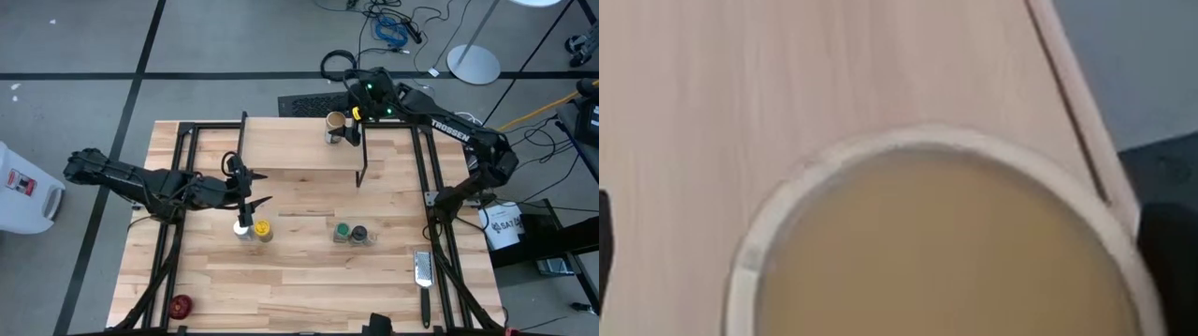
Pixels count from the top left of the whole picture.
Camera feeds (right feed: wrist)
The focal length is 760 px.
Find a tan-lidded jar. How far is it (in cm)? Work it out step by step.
Position in the image: (944, 318)
Opposite edges: (723, 320), (1162, 320)
Size in the image = 1162 − 723 = 439 px
True size ≈ 5.8 cm
Depth = focal length × true size ÷ size in the image = 760 × 5.8 ÷ 439 = 10.0 cm
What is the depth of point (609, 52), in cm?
25.7
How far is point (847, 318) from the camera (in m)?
0.102
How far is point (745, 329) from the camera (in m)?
0.099
